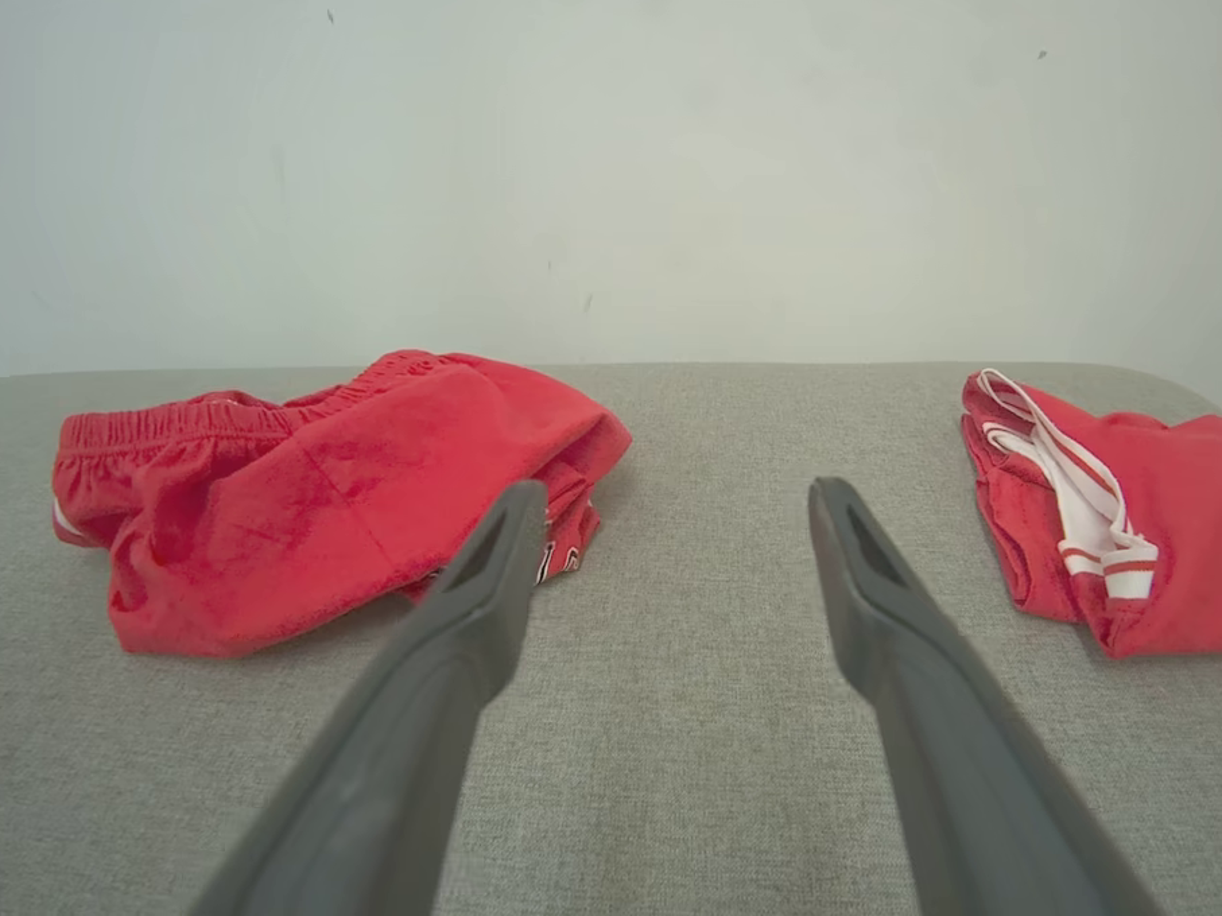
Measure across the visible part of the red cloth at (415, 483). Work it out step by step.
Actual size ≈ 20.0 cm
Opposite edges: (105, 545), (628, 442)
Apparent size = √((628 - 105)² + (545 - 442)²) = 533 px
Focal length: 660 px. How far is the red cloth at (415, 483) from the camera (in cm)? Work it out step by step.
Depth = focal length · actual size / apparent size = 660 · 20.0 / 533 = 24.8 cm
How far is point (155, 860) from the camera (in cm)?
19.1
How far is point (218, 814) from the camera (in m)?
0.201
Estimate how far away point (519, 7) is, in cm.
50.9
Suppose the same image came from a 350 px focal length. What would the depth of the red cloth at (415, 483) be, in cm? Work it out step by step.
Depth = focal length · actual size / apparent size = 350 · 20.0 / 533 = 13.1 cm
